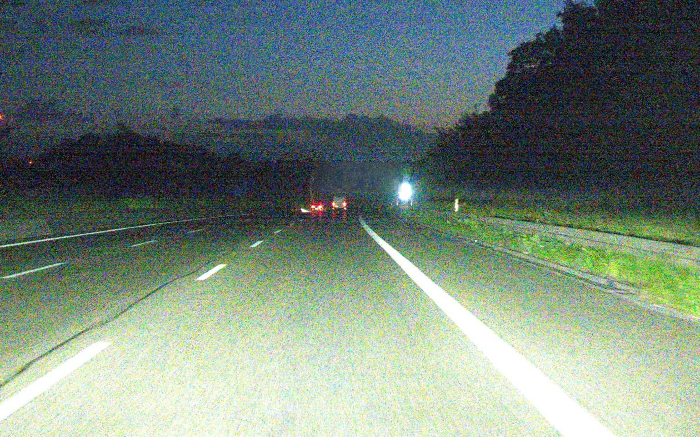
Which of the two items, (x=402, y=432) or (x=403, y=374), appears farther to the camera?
(x=403, y=374)

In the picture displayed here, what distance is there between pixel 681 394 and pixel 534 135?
52969 mm

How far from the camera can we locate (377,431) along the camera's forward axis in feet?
33.2

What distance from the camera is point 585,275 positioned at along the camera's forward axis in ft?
93.3

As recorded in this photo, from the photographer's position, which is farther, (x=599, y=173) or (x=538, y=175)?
(x=538, y=175)

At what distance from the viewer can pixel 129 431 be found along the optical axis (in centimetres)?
1004

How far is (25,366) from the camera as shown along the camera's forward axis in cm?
1377

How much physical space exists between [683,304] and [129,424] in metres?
12.0

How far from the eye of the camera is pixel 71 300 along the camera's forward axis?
22187mm

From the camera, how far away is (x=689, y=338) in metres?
16.5

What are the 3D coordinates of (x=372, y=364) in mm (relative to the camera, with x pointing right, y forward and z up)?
(205, 14066, -1313)

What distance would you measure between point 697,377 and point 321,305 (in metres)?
8.70

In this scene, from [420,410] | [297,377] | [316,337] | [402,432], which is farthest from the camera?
[316,337]

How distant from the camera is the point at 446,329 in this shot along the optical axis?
57.8 ft

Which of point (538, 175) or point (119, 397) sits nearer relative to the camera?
point (119, 397)

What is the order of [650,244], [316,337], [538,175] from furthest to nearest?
[538,175], [650,244], [316,337]

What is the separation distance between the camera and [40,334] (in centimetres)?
1703

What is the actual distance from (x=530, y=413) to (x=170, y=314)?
356 inches

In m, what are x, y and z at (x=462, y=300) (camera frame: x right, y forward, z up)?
(1.60, 22.10, -1.17)

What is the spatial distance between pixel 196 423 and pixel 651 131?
3076cm

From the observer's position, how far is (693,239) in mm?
24247

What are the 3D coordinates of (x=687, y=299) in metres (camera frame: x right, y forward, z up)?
(4.47, 20.73, -1.06)

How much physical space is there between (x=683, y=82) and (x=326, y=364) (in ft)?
78.9
